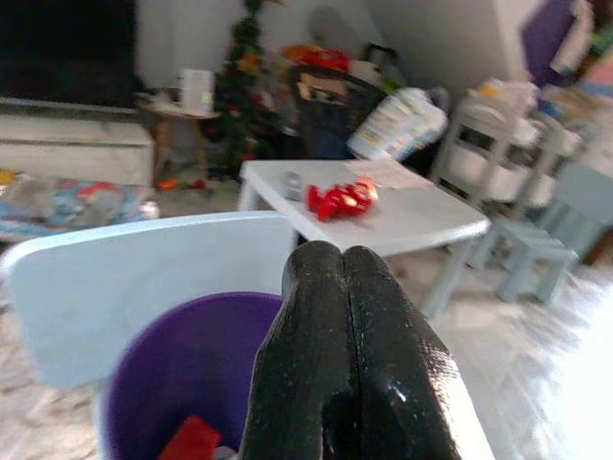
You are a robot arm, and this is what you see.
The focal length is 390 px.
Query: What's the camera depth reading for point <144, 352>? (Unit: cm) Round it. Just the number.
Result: 40
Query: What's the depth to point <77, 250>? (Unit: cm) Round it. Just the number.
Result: 43
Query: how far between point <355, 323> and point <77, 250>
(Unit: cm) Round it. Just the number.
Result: 45
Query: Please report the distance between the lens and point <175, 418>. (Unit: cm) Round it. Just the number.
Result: 49
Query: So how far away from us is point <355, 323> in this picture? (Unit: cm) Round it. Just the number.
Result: 7
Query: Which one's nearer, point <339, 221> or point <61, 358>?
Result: point <61, 358>
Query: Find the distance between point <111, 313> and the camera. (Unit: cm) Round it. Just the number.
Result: 49
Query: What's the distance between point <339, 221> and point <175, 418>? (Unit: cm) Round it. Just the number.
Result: 62
